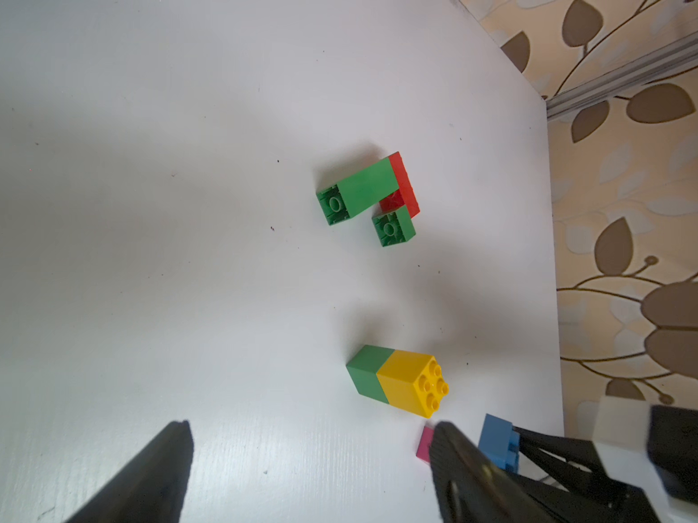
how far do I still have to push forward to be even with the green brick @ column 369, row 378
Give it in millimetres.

Around 128 mm to go.

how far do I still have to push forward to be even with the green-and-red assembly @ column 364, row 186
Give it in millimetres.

Around 208 mm to go.

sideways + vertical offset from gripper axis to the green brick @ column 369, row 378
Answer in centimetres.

In the end effector's frame, pointing the fingers straight at the green brick @ column 369, row 378 calls for a shift of 4.9 cm right and 10.7 cm down.

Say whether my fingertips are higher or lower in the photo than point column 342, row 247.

The fingertips are lower in the photo.

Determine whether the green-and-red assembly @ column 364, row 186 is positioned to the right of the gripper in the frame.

yes

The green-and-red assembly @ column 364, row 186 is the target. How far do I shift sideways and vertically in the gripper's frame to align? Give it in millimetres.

It's 47 mm right and 28 mm up in the gripper's frame.

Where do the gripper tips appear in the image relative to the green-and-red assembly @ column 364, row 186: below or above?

In the image, the gripper tips are below the green-and-red assembly @ column 364, row 186.

